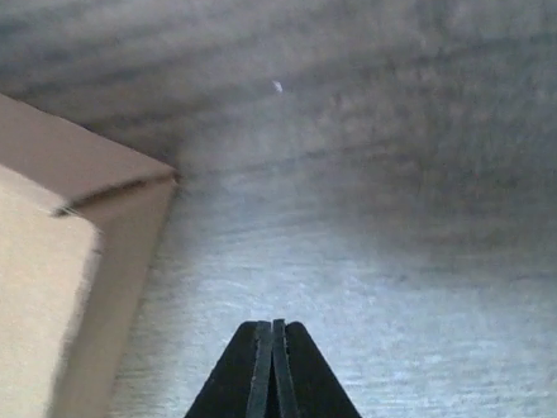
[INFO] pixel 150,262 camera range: 0.159 m
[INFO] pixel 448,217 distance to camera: 0.135 m
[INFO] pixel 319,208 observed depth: 0.144 m
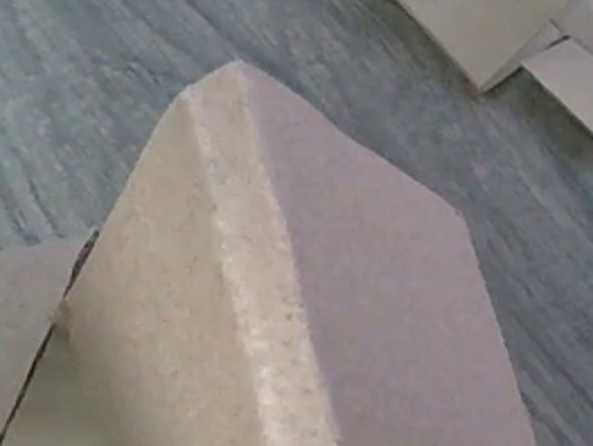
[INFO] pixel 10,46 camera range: 0.362 m
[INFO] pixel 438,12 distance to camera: 0.346 m
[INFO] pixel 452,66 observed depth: 0.360 m
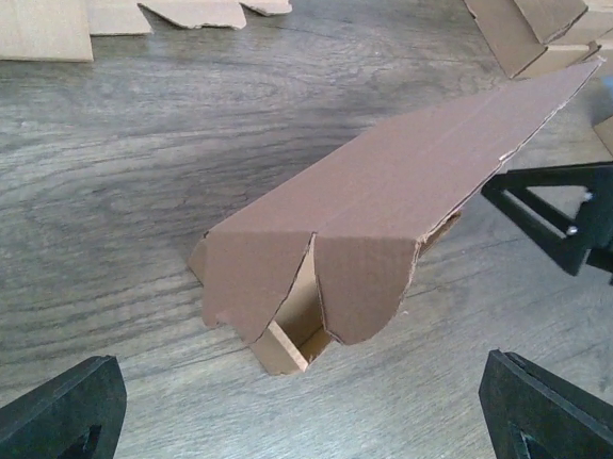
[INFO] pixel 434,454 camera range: 0.294 m
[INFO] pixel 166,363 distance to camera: 0.244 m
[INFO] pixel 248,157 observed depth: 0.319 m
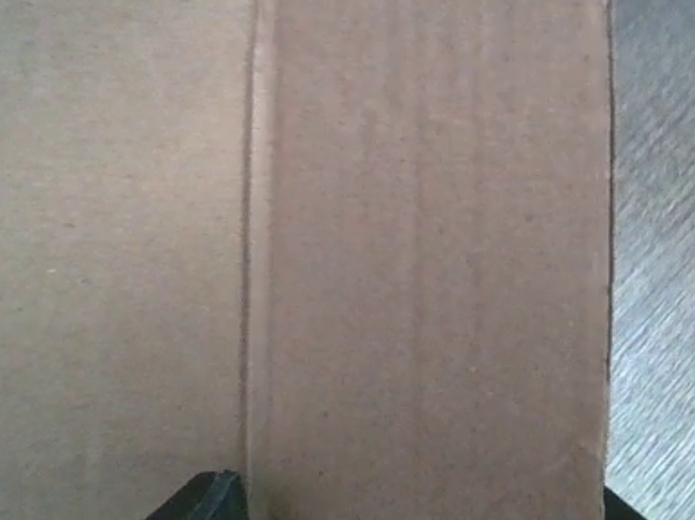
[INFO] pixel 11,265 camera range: 0.145 m
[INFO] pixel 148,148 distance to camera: 0.150 m
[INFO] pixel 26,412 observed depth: 0.146 m
